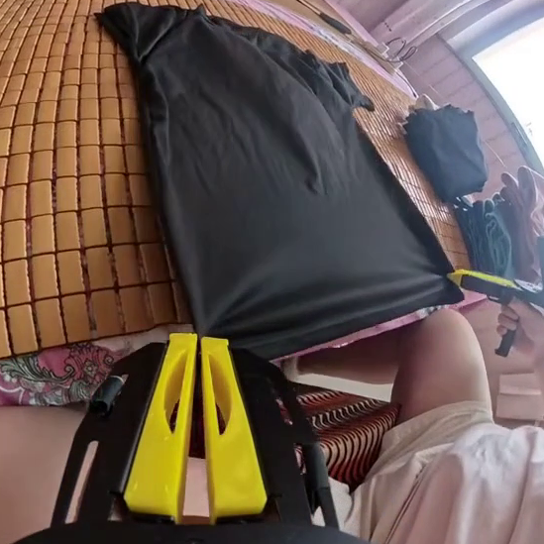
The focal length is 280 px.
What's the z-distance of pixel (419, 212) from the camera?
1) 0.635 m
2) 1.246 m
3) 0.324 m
1
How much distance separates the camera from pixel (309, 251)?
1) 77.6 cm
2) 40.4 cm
2
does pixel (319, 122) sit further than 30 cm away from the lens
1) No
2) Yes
2
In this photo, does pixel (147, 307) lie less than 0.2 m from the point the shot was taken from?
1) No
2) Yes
1
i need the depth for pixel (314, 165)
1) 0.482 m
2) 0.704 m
1
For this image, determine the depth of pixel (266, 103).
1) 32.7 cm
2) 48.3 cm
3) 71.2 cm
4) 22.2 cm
2
